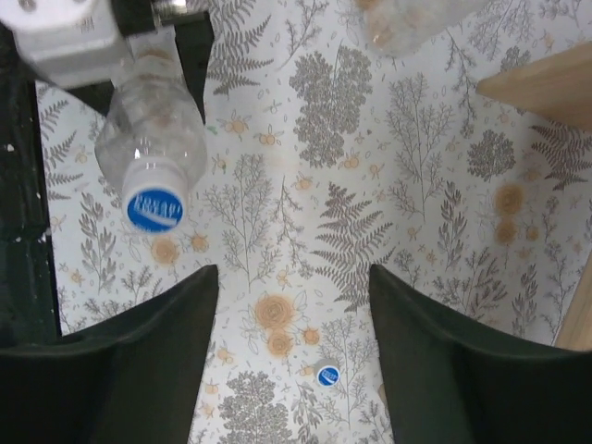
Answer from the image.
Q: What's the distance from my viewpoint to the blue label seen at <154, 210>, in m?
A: Roughly 0.167m.
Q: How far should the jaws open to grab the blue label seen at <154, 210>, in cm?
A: roughly 2.4cm
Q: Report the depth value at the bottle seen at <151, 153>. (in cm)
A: It's about 18.3cm away.
